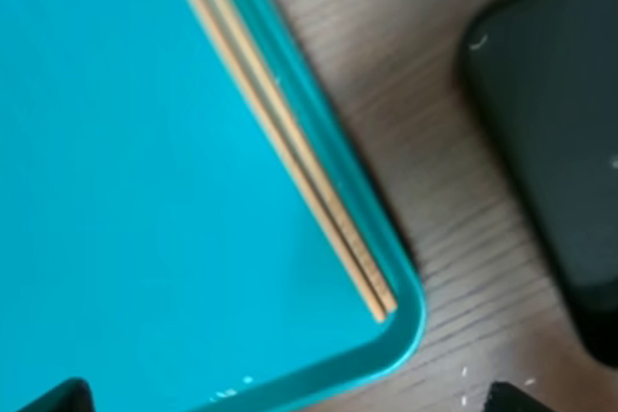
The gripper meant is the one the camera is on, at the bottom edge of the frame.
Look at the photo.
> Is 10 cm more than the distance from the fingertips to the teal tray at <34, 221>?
No
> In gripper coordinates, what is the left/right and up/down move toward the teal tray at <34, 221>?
15.4 cm left and 7.2 cm down
